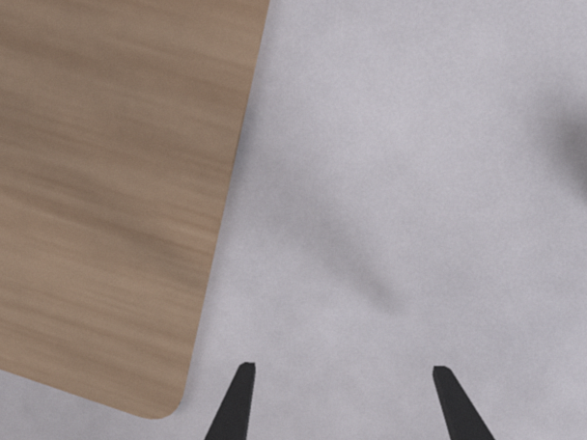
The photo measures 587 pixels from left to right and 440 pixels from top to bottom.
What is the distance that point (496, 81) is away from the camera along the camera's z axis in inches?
5.22

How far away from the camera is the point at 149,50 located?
14.3 centimetres

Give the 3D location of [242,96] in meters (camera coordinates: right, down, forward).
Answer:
(-0.014, -0.035, 0.143)

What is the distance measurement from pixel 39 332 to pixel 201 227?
0.251ft

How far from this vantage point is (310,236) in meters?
0.15

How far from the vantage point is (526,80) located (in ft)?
0.43

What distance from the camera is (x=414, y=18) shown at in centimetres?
13.1

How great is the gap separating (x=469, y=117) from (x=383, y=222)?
38mm

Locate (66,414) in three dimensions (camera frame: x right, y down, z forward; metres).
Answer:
(-0.087, 0.075, 0.194)

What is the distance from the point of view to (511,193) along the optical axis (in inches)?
5.54

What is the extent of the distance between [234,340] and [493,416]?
88 millimetres

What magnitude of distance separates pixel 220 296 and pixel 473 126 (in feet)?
0.31

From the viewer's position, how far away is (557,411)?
6.24 inches

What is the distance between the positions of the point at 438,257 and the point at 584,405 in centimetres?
6.7

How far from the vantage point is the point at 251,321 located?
0.549ft

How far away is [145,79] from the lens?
0.478 feet

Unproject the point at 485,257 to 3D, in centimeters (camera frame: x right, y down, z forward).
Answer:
(5.6, 1.1, 14.7)

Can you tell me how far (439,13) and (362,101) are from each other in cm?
2.9
